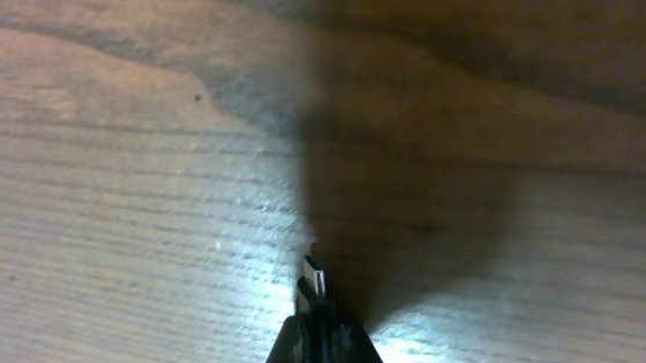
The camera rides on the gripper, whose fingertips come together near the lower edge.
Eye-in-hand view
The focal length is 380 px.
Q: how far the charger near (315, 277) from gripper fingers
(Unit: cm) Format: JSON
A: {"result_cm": 2}
